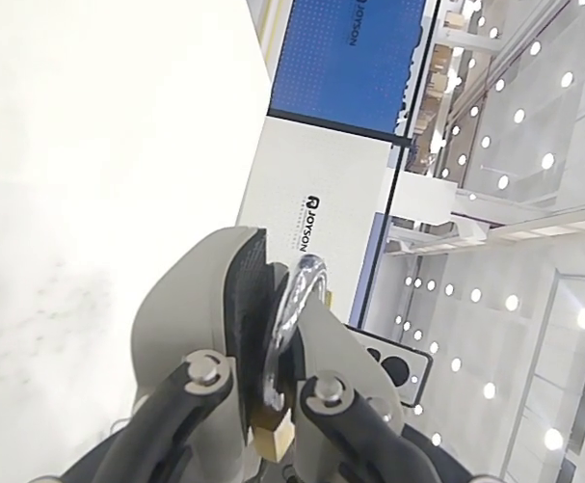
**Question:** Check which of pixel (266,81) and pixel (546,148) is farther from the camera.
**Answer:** pixel (546,148)

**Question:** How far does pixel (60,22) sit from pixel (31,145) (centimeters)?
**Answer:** around 6.1 centimeters

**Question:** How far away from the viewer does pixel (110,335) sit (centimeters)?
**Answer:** around 36.7 centimeters

